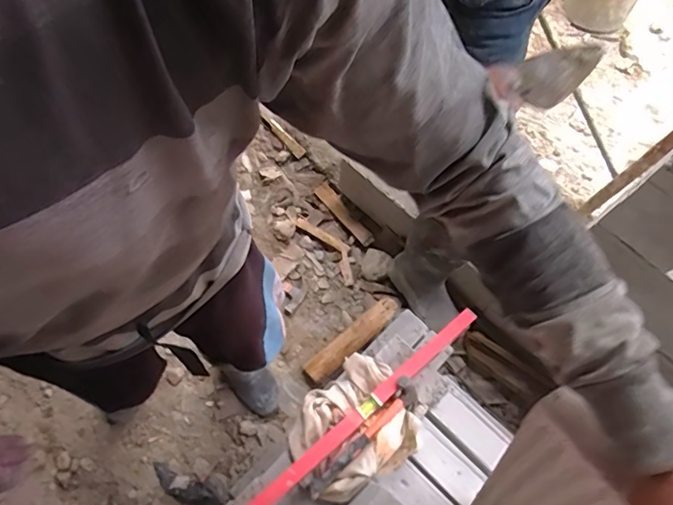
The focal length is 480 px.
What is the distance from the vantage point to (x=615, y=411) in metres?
0.33

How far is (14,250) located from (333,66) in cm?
17.3

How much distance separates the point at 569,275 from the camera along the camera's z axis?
0.33 meters

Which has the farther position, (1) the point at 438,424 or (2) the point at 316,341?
(2) the point at 316,341

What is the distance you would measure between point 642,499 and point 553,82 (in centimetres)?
65.6

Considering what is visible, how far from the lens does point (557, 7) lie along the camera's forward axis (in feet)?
6.81

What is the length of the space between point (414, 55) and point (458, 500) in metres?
0.89

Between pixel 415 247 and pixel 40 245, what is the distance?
3.623ft

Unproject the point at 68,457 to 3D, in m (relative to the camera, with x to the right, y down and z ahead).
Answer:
(-0.706, 0.541, 1.278)

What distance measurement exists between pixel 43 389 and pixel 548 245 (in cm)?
143.9

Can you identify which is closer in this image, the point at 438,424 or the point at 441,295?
the point at 438,424

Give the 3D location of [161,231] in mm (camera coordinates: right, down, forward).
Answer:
(-109, -13, 303)

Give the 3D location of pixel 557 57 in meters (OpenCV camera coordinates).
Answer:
(0.353, -0.311, 0.775)

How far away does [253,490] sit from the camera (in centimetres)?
90.1

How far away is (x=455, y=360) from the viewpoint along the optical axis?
145.1 cm

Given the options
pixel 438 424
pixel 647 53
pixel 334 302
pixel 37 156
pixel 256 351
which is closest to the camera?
pixel 37 156

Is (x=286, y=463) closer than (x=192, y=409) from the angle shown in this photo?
Yes

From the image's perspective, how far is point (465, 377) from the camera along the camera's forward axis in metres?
1.43

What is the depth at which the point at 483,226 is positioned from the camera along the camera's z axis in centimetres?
35.9

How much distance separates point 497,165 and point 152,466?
1.28 meters

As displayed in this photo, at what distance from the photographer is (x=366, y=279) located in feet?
4.96

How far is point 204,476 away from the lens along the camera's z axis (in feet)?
4.18

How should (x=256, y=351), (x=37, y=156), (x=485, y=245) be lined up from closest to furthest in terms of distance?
(x=37, y=156) → (x=485, y=245) → (x=256, y=351)
